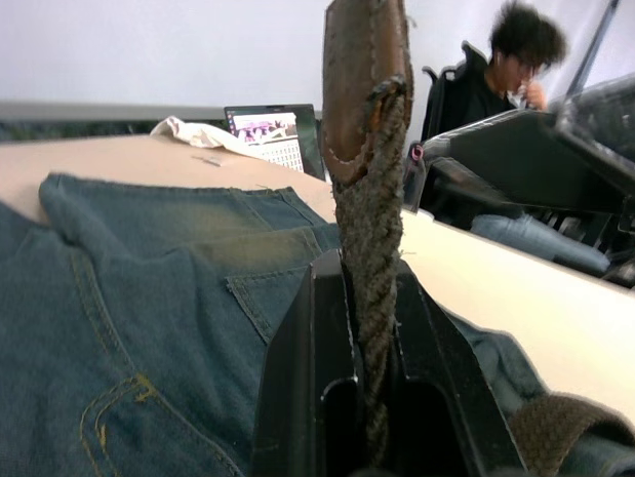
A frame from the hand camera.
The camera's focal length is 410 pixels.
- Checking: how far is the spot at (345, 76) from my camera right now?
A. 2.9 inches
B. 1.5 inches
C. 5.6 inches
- A
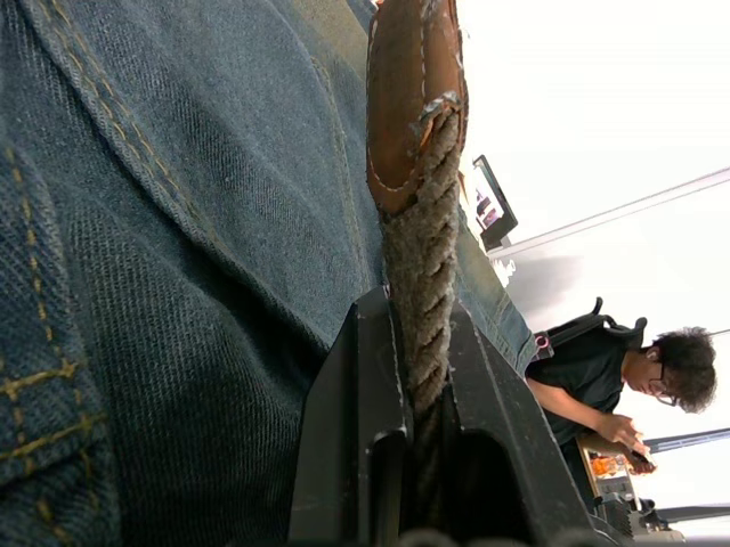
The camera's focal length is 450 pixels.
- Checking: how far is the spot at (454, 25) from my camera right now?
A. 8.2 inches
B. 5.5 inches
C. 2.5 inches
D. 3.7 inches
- C
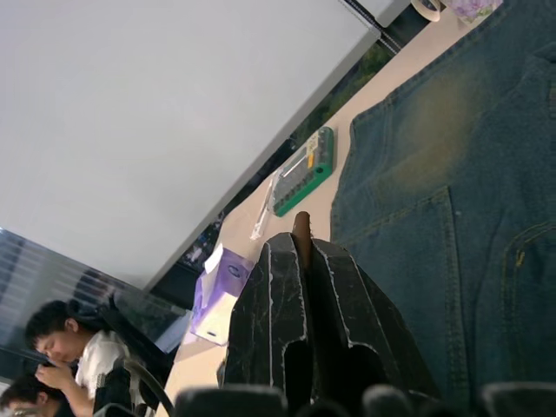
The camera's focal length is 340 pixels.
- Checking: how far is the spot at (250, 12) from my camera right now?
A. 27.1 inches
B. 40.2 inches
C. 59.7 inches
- A
